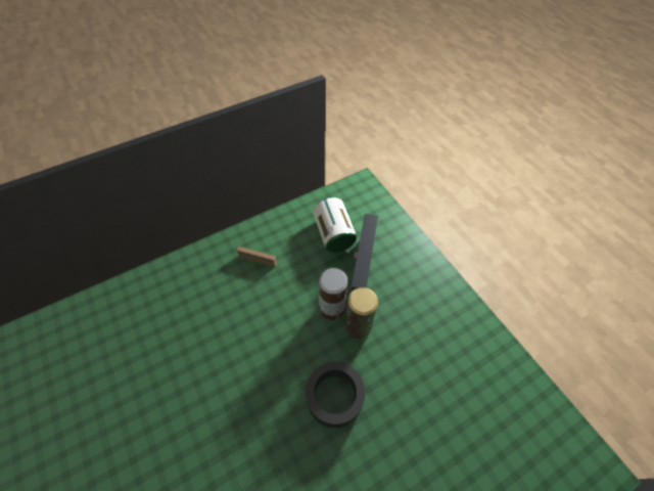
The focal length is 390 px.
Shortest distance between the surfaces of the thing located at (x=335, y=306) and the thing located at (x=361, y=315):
1.4 centimetres
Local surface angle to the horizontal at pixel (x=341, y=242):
90 deg
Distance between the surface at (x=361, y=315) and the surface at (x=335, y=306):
7.9 centimetres
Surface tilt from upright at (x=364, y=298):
90 deg
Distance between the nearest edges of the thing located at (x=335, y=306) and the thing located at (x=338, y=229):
10.6 centimetres
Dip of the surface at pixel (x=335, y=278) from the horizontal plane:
0 deg
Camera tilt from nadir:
33 deg
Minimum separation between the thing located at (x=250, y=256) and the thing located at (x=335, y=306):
13.8 centimetres
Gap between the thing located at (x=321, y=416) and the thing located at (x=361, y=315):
6.6 centimetres
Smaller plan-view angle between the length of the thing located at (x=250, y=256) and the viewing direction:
73 deg
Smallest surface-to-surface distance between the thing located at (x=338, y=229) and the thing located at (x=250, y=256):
11.2 centimetres
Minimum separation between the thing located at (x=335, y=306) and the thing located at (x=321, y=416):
9.8 centimetres
